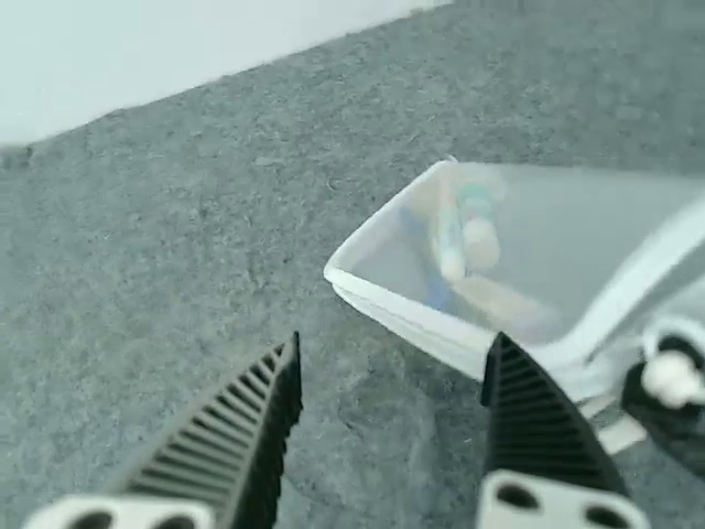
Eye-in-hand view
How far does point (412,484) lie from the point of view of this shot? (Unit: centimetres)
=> 25.8
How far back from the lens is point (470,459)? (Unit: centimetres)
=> 25.8
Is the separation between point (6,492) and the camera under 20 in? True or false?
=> True.
